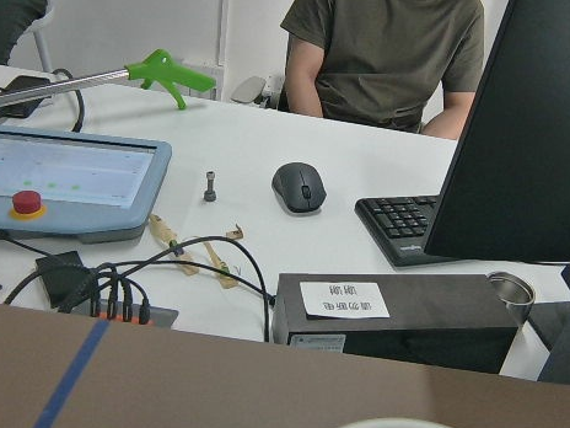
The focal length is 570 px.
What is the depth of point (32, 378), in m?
0.372
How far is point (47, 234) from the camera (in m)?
0.630
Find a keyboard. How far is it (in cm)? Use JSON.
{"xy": [396, 221], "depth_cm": 77.6}
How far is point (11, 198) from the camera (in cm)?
65.4
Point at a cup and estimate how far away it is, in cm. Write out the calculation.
Location: (516, 293)
Endpoints: (502, 272), (529, 312)
Apparent size = √((529 − 502)² + (312 − 272)²) = 48 px
Actual size ≈ 5.5 cm
Distance from the camera = focal length × actual size ÷ apparent size = 570 × 5.5 ÷ 48 = 65.3 cm
